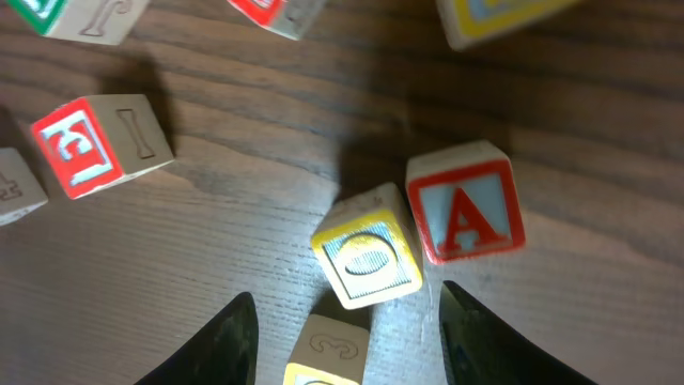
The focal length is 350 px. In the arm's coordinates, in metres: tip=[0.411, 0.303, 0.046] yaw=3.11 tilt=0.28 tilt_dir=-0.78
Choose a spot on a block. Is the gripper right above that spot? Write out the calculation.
Block: pixel (100, 139)
Spot straight below the gripper: (351, 282)
Error right in the image ≈ -0.088 m
Error up in the image ≈ 0.045 m
Image right, in the arm's axes = (cos(yaw), sin(yaw)) = (cos(3.11), sin(3.11)) = (-1.000, 0.032)
Image up, in the arm's axes = (-sin(yaw), cos(yaw)) = (-0.032, -1.000)
Move = error right × image right + error up × image up = -0.088 × (-1.000, 0.032) + 0.045 × (-0.032, -1.000) = (0.087, -0.048) m
New position = tip + move = (0.411, 0.303) + (0.087, -0.048) = (0.498, 0.255) m
Distance to move = √(0.087² + (-0.048)²) = 0.099 m
Lined up (within 0.02 m)? 0.099 ≥ 0.02, so no
